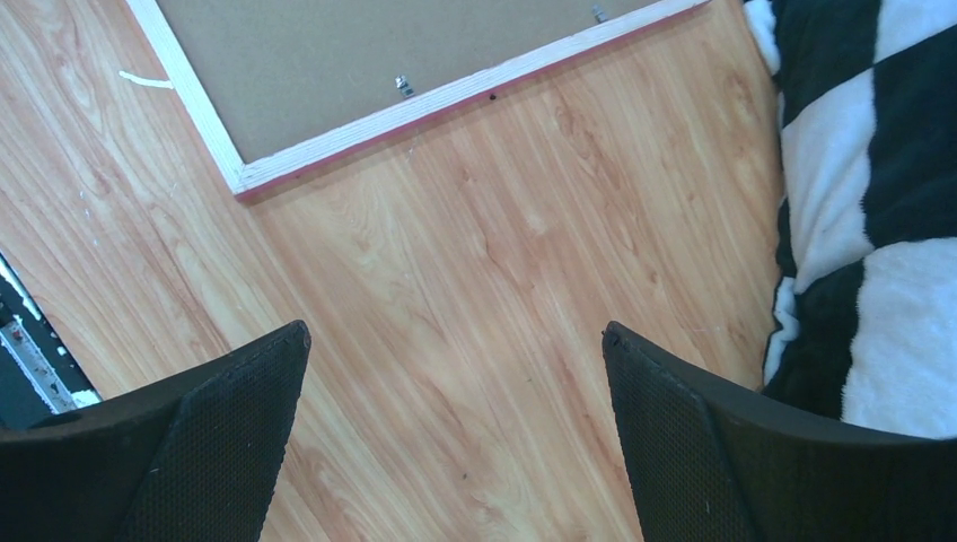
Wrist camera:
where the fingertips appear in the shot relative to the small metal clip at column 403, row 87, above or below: below
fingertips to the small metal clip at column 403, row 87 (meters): 0.235
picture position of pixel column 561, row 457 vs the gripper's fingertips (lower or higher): lower
